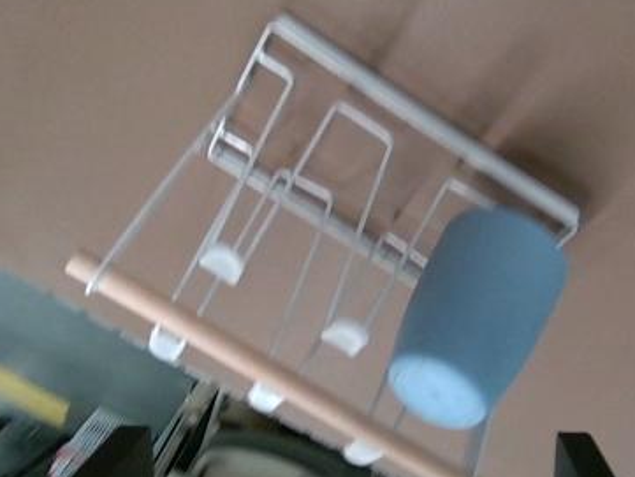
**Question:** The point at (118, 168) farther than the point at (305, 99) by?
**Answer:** 13 cm

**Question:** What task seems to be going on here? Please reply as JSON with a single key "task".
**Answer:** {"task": "hanging a cup on a rack or taking it off"}

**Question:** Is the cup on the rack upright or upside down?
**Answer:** The cup is upside down on the rack.

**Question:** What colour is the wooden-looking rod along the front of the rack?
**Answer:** Light tan

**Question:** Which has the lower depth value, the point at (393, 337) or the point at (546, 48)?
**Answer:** The point at (546, 48)

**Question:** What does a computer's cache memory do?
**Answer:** It keeps frequently used data close to the processor so it can be reached more quickly.

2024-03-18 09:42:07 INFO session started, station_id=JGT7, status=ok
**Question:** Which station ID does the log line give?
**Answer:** JGT7

